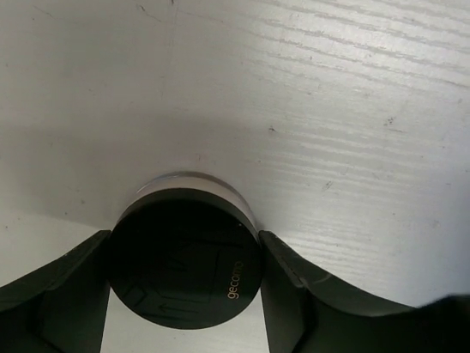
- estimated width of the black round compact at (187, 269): 5.6 cm.
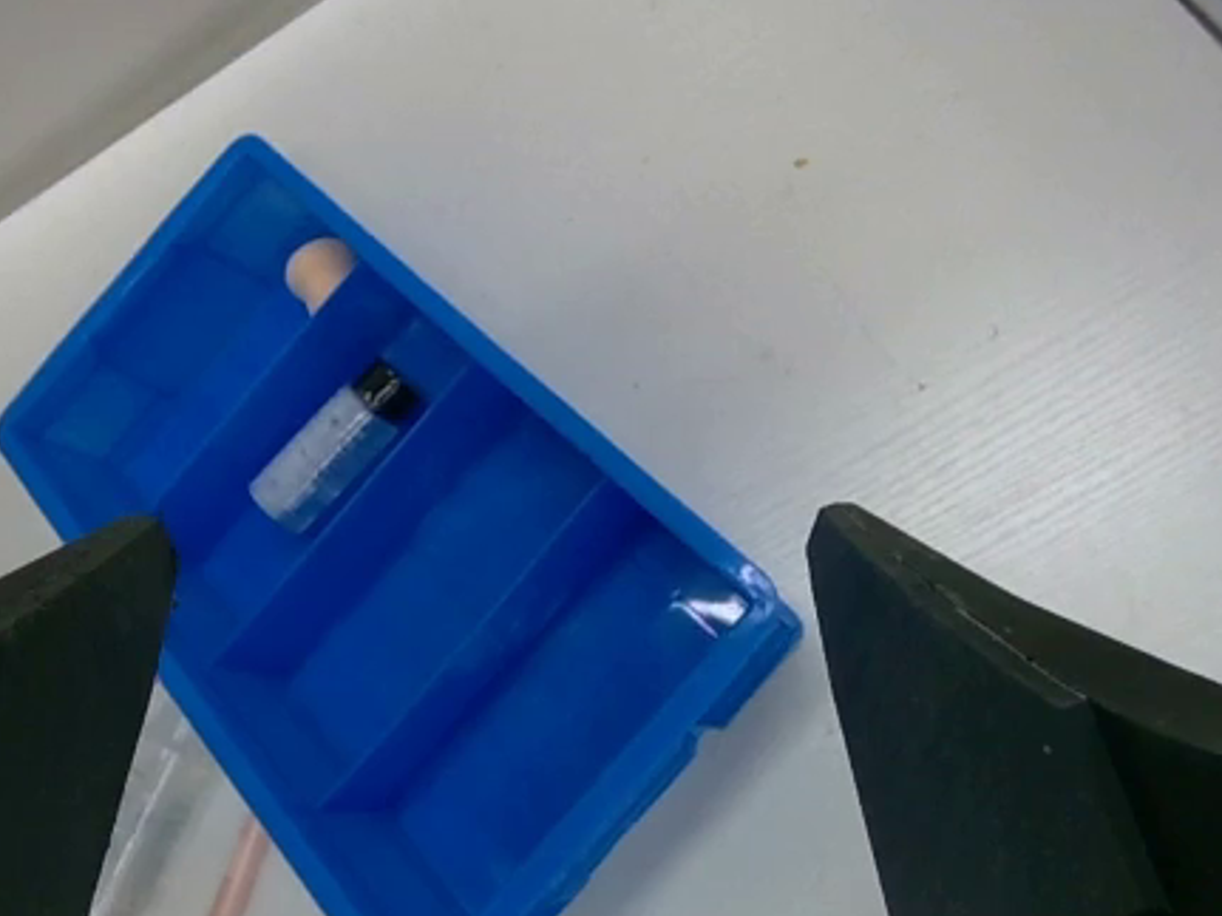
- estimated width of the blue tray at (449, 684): 19.3 cm.
